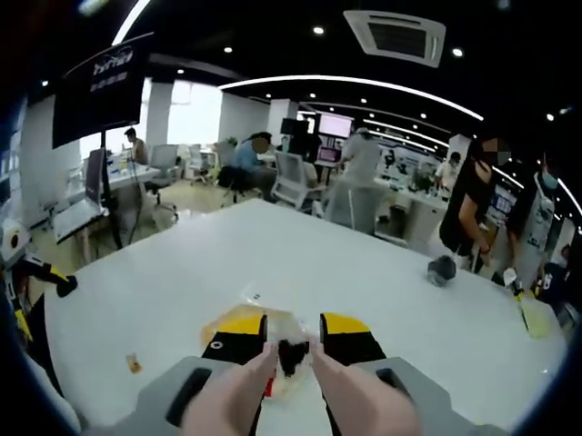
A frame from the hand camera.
> Which has more distance from the camera: pixel (170, 187) or pixel (247, 110)?
It's pixel (247, 110).
> Please report the distance between the lens and pixel (165, 140).
The camera is 365 centimetres from pixel (165, 140).
> Report the depth value at pixel (170, 113).
About 345 centimetres.
